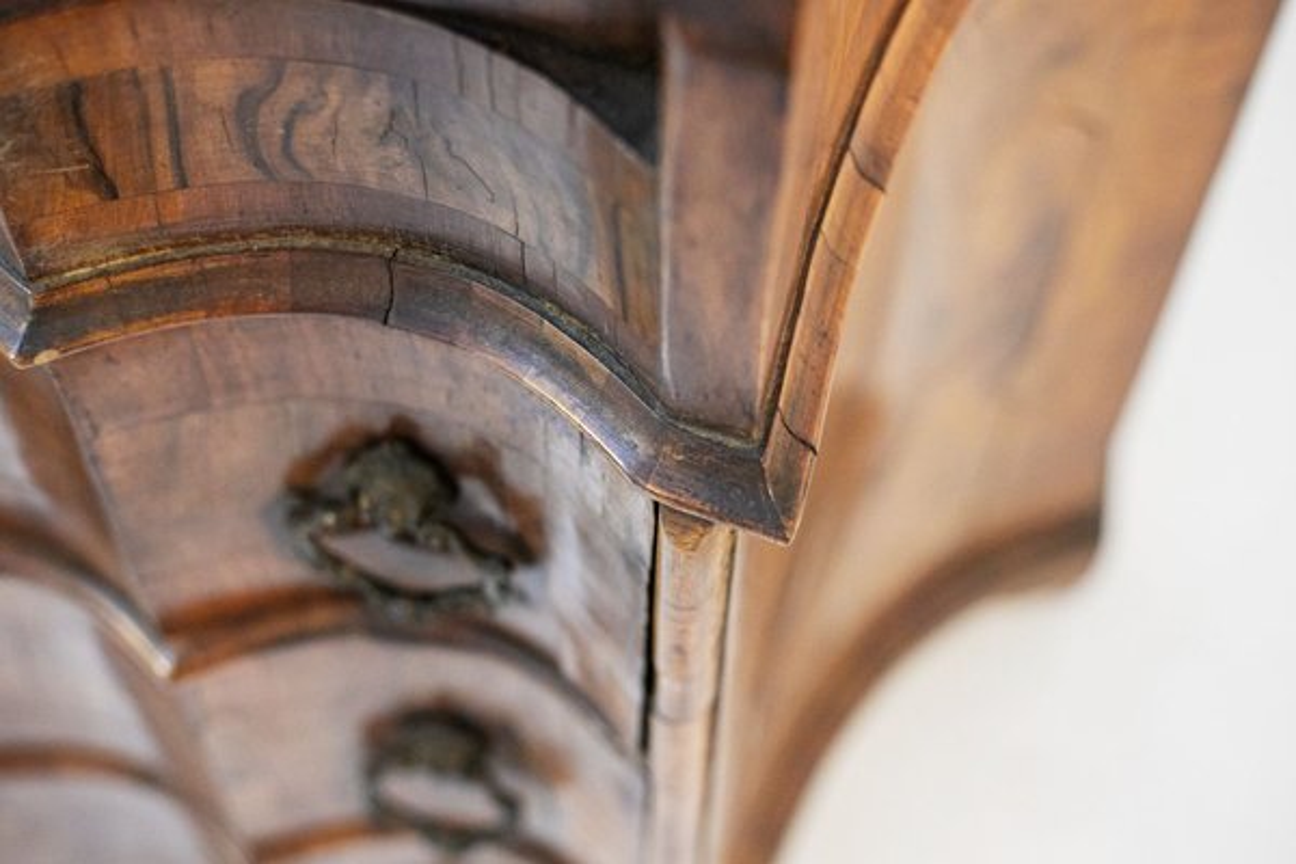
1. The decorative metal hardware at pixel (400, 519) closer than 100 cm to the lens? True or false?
True
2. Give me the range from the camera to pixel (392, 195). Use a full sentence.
Pixel (392, 195) appears at a camera distance of 64.3 cm.
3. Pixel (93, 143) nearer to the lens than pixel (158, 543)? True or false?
True
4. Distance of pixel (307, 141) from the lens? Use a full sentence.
Pixel (307, 141) is at a depth of 63.1 cm.
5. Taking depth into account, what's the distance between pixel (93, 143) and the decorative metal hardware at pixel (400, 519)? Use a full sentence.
The direct distance between pixel (93, 143) and the decorative metal hardware at pixel (400, 519) works out to 16.5 cm.
